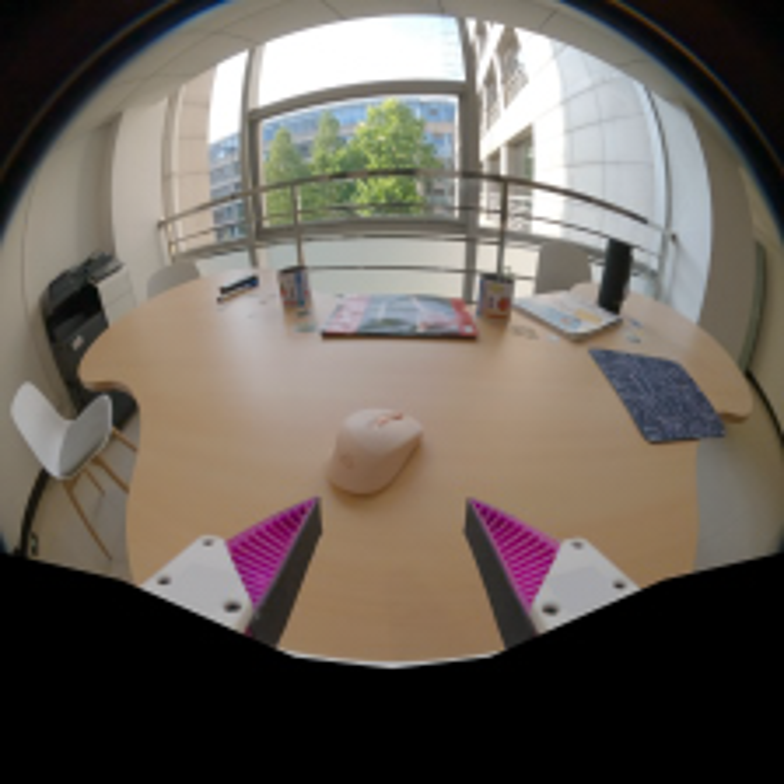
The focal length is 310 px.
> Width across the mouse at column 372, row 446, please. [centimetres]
about 6.6 centimetres
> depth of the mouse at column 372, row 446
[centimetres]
about 28.0 centimetres
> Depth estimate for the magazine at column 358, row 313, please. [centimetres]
about 60.2 centimetres
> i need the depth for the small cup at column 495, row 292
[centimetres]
about 54.1 centimetres
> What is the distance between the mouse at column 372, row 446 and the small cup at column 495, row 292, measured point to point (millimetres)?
about 414 millimetres
